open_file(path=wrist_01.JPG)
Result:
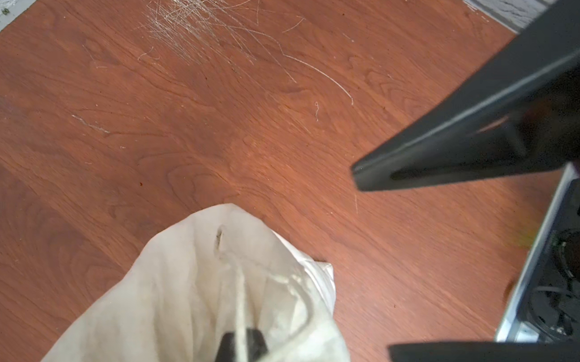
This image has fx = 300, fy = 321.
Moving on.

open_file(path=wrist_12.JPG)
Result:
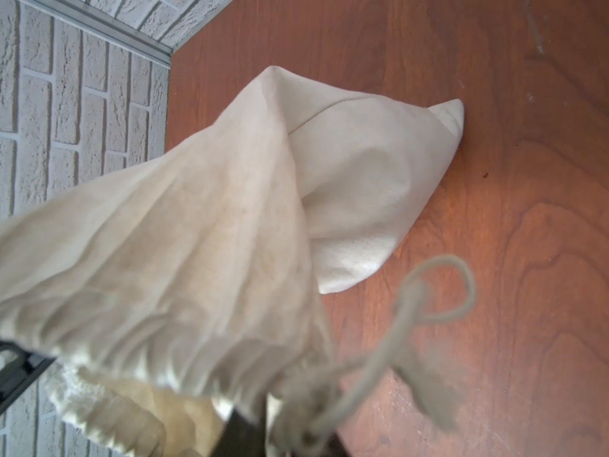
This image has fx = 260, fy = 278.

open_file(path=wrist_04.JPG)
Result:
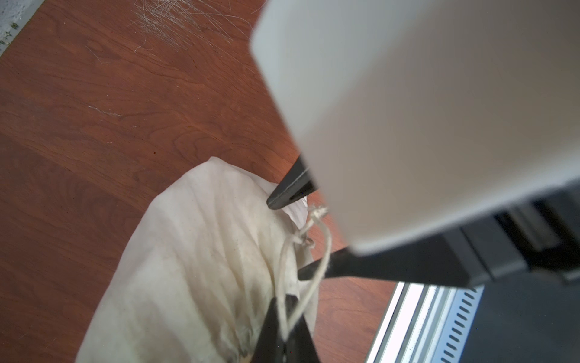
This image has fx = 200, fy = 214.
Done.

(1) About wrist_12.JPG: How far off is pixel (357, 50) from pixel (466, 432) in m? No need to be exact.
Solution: 0.32
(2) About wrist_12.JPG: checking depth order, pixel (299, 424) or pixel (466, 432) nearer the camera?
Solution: pixel (299, 424)
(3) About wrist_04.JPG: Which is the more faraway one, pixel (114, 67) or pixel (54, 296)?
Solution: pixel (114, 67)
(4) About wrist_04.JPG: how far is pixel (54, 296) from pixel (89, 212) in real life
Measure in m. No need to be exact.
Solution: 0.12
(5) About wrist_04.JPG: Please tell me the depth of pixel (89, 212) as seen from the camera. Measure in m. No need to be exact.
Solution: 0.30
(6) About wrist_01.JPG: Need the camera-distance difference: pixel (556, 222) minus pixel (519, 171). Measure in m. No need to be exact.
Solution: 0.30
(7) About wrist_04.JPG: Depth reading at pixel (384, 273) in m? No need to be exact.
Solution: 0.09
